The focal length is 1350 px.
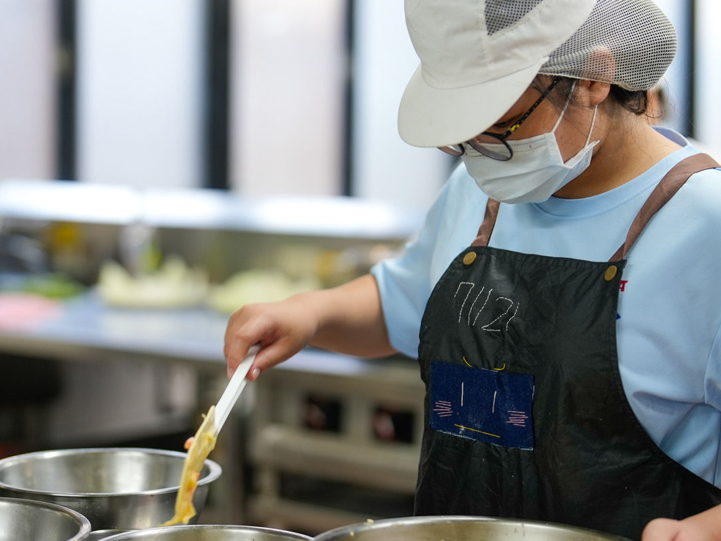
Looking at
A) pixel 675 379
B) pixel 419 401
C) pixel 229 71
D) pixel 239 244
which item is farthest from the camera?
pixel 229 71

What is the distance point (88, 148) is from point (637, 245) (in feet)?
13.7

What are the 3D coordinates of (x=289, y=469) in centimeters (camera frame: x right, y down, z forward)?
(-18, 49, 335)

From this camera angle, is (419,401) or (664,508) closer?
(664,508)

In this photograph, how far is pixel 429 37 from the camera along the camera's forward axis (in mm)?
1556

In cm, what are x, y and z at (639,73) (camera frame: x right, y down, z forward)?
(33, -23, 160)

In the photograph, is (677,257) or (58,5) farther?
(58,5)

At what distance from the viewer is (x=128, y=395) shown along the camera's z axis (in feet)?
14.5

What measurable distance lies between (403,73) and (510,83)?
5.43m

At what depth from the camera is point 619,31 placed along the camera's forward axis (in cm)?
157

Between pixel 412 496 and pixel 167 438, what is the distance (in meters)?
1.05

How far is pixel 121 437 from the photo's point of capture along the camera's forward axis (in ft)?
13.9

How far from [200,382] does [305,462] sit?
57 centimetres

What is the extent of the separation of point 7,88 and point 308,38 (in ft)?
5.89

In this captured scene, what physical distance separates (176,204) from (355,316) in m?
3.11

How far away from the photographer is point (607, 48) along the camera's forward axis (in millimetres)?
1561

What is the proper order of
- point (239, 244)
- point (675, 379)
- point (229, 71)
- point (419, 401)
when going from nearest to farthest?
point (675, 379) < point (419, 401) < point (239, 244) < point (229, 71)

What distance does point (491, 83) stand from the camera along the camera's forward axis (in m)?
1.54

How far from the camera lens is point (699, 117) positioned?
29.3 ft

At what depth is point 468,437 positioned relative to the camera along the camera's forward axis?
171 centimetres

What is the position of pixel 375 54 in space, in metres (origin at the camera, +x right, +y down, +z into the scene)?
(0.08, -1.07, 6.70)

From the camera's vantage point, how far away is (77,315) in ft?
13.2

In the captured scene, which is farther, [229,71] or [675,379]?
[229,71]
